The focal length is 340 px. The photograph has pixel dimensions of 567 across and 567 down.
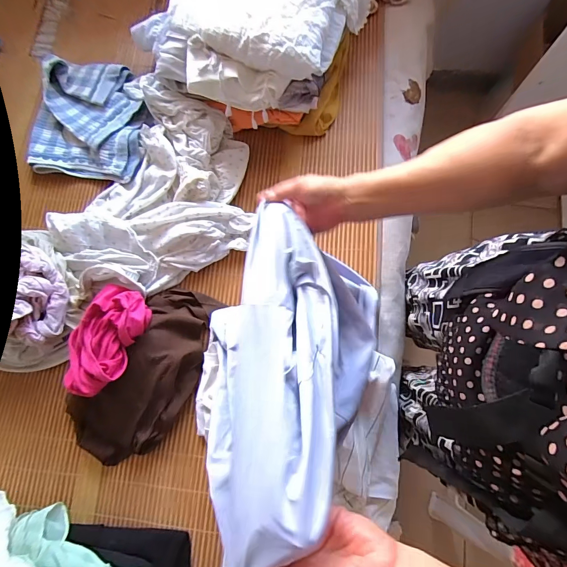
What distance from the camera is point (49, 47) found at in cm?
82.2

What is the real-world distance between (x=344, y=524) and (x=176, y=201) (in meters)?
0.56

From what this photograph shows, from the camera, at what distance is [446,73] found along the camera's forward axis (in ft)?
3.91

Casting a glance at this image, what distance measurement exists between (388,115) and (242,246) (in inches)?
16.36

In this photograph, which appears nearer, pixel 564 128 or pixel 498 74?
pixel 564 128

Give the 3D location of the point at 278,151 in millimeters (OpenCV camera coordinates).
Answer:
(-11, -277, 714)

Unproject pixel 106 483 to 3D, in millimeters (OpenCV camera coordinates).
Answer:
(-303, 342, 583)

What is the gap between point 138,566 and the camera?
50.7cm

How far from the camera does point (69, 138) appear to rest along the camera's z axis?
722 mm

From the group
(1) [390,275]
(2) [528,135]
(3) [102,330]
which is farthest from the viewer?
(1) [390,275]

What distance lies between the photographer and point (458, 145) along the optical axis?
1.075 ft

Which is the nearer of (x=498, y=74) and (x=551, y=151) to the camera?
(x=551, y=151)

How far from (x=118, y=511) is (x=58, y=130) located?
757mm

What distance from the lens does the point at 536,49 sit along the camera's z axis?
1022 millimetres

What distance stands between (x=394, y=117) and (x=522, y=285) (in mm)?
618

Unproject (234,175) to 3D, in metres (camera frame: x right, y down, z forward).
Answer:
(-0.098, -0.215, 0.677)

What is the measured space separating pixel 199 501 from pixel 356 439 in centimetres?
28.3

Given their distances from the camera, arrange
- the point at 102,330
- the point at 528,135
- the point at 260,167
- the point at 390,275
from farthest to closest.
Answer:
the point at 260,167 → the point at 390,275 → the point at 102,330 → the point at 528,135

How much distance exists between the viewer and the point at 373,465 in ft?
1.83

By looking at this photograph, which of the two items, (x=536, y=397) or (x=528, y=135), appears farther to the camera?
(x=528, y=135)

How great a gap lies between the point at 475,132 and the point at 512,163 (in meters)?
0.05

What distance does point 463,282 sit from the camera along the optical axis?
1.167 ft

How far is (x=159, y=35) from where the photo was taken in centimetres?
67.7
